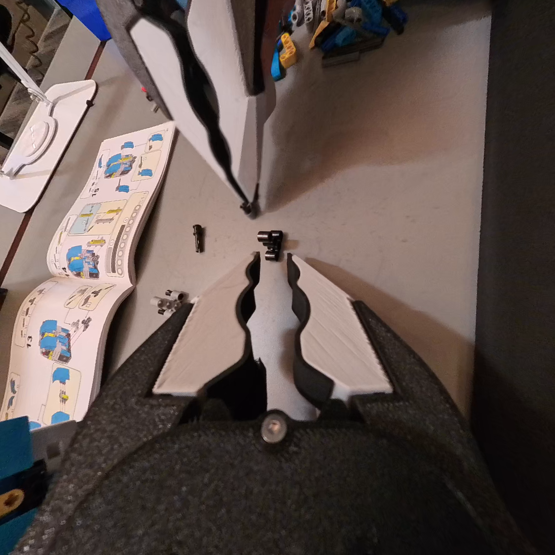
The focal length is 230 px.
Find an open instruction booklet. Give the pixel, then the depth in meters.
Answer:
(99,225), 0.238 meters

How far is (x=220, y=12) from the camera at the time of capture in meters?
0.099

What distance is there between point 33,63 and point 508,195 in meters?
3.331

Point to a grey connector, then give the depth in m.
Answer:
(169, 301), 0.183 m

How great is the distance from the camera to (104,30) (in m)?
0.366

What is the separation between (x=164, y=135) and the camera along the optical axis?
0.254m

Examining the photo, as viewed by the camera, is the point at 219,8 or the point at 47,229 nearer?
the point at 219,8

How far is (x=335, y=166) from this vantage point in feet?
0.565

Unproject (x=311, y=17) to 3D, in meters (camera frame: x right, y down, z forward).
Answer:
(0.031, -0.233, 0.209)

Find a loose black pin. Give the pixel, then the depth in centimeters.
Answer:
[198,238], 19.7 centimeters

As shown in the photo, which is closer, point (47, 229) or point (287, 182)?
point (287, 182)

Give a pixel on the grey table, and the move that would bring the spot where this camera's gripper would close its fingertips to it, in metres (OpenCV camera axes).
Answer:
(375, 180), offset (0.067, -0.052, 0.006)

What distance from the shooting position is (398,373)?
67 millimetres

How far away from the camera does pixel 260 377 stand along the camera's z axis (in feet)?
0.503

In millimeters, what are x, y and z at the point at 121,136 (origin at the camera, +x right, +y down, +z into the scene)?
(-192, -174, 288)

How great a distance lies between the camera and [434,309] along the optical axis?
0.420 ft

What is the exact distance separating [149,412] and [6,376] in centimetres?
33.5

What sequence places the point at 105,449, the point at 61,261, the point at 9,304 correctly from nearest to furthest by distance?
the point at 105,449 < the point at 61,261 < the point at 9,304

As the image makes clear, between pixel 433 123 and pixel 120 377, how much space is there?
0.705 ft

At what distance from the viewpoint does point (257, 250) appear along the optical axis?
0.179m

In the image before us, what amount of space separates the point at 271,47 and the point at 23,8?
4.588 m
